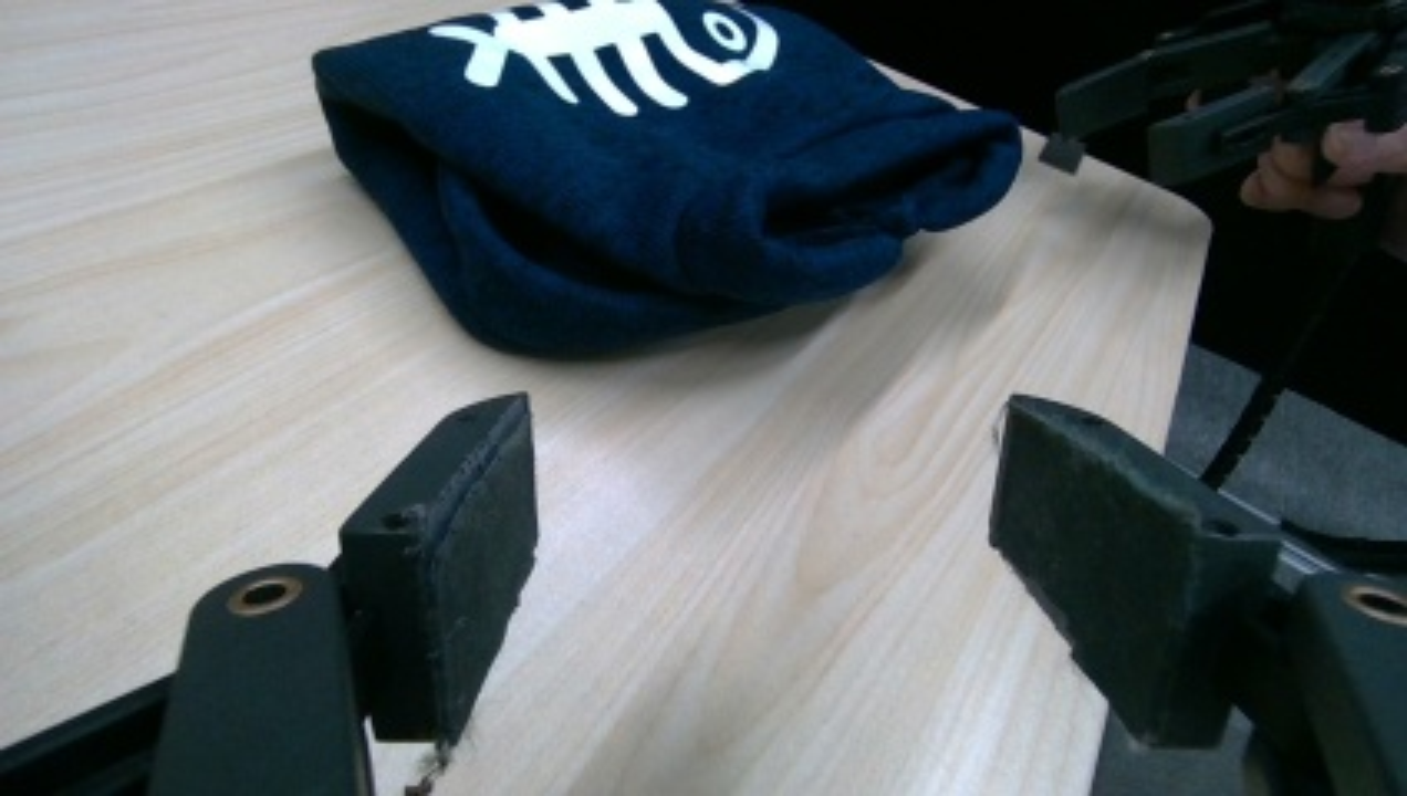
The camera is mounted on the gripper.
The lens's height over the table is 14.3 cm.
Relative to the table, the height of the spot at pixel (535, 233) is 3.1 cm.
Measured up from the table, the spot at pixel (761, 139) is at 4.3 cm.
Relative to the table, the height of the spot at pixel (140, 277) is 0.0 cm.
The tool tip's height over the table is 6.0 cm.
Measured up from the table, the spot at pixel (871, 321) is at 0.0 cm.
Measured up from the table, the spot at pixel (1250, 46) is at 8.3 cm.
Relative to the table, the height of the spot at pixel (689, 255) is 4.4 cm.
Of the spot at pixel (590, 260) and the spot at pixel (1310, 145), the spot at pixel (1310, 145) is higher.
